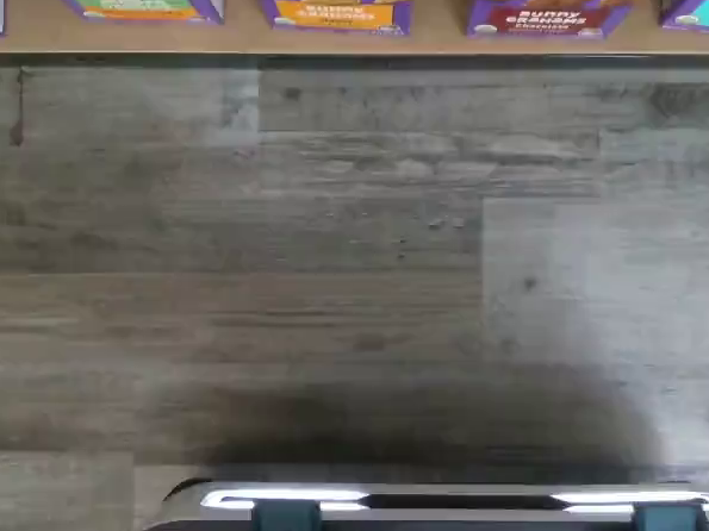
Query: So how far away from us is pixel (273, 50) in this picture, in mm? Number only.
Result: 735
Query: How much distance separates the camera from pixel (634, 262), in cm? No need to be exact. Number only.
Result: 78
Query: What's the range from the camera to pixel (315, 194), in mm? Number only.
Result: 797
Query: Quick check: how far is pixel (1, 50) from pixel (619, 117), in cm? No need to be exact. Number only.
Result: 65
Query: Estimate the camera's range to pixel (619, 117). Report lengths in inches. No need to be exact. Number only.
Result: 31
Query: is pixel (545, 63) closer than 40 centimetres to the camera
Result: no
